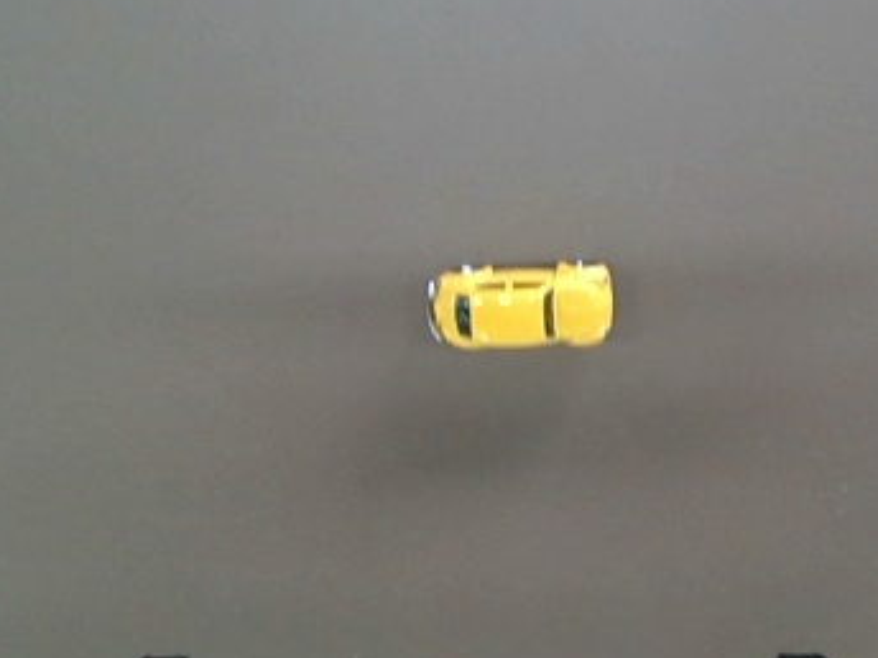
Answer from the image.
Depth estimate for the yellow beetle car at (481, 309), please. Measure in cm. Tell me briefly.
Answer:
Estimated at 56.7 centimeters.
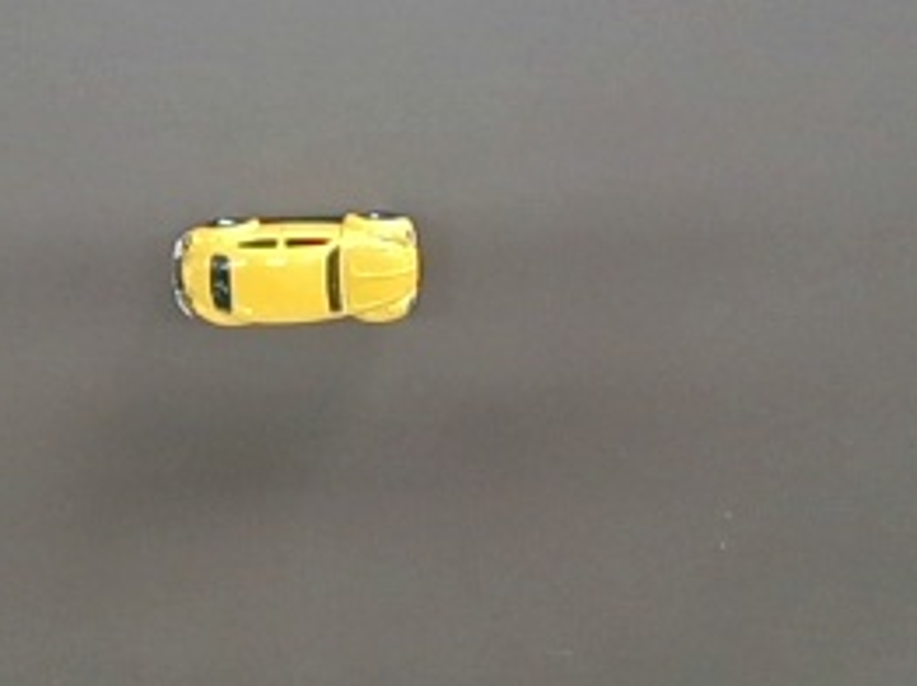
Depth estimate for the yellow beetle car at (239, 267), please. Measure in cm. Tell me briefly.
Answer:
Estimated at 59.2 centimeters.
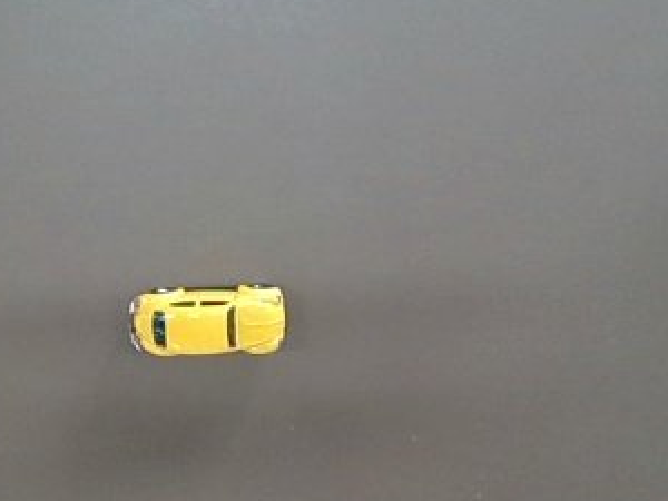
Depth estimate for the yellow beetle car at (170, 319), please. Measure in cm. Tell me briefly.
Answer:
Estimated at 59.1 centimeters.
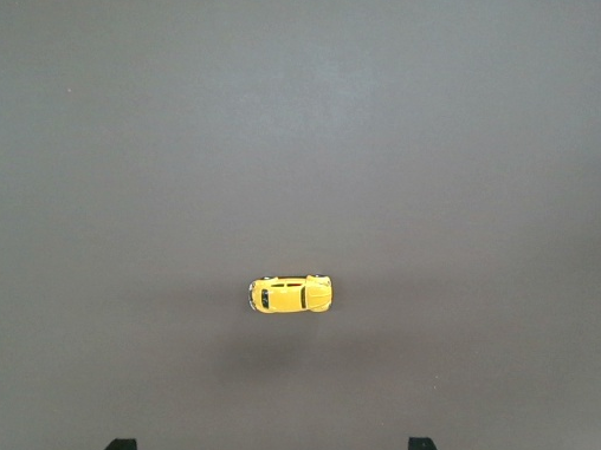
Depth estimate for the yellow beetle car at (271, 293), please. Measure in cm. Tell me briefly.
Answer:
Estimated at 59.2 centimeters.
